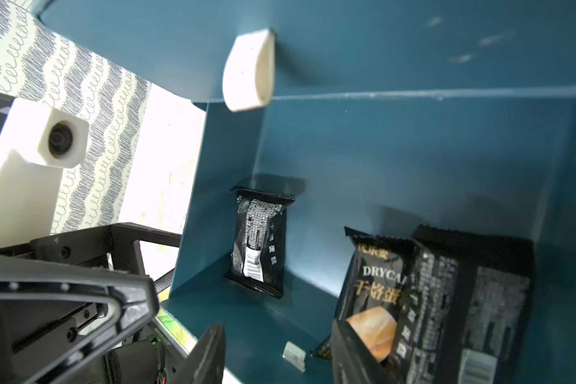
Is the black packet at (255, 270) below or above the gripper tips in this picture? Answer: above
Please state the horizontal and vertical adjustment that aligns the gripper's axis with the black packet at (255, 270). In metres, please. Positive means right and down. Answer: [-0.016, 0.042]
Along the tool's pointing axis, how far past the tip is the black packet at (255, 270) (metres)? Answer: 0.080
